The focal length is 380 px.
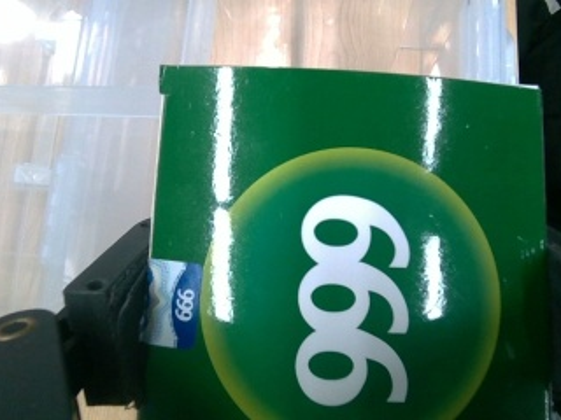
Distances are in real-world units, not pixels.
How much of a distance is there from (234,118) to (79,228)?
0.831 ft

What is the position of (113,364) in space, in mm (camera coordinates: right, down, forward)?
(-30, 28, 68)

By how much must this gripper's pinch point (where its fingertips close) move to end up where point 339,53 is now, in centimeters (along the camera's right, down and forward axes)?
(2.9, -12.2, 16.5)

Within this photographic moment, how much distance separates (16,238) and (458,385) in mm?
318

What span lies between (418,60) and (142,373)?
10.63 inches

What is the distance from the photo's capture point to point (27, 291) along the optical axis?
281 millimetres

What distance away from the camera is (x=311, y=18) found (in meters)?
0.283

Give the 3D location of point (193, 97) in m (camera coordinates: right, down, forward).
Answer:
(-0.017, -0.022, 0.075)

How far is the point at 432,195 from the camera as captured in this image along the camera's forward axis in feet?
0.237

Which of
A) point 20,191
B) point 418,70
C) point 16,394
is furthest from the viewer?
point 20,191

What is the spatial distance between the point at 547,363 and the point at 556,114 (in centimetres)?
27.3

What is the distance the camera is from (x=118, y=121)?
0.292 meters

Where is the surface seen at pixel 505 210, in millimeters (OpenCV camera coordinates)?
(44, 0, 72)

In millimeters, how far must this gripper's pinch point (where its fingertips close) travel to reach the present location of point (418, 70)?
206

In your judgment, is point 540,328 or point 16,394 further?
point 540,328

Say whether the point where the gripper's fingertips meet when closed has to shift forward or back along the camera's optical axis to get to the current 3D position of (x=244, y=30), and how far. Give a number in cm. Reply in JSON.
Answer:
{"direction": "forward", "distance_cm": 17.7}

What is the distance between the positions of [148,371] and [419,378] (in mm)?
52

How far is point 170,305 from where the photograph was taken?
74 millimetres

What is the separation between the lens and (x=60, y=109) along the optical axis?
0.985 ft

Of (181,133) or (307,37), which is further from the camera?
(307,37)

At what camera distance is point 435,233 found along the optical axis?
0.235 ft

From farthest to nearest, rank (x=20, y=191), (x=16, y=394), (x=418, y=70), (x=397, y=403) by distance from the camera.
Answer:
(x=20, y=191)
(x=418, y=70)
(x=397, y=403)
(x=16, y=394)

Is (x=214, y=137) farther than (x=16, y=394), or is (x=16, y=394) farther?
(x=214, y=137)

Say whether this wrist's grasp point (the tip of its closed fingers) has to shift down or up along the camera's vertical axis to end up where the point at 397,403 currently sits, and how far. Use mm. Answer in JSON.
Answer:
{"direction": "down", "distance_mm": 30}

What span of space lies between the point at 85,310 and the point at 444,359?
0.065 m

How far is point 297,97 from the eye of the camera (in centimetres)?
7.4

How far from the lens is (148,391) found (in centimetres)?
7.4
